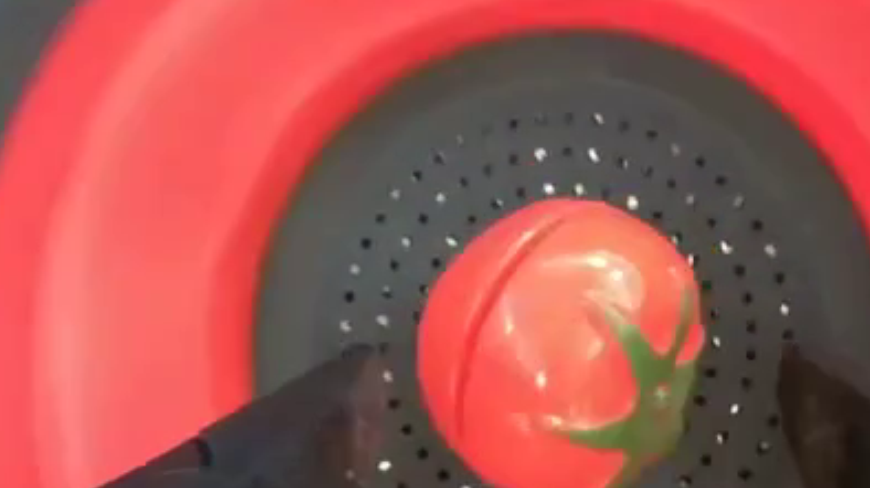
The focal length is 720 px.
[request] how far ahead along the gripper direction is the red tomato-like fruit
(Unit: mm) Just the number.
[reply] 36
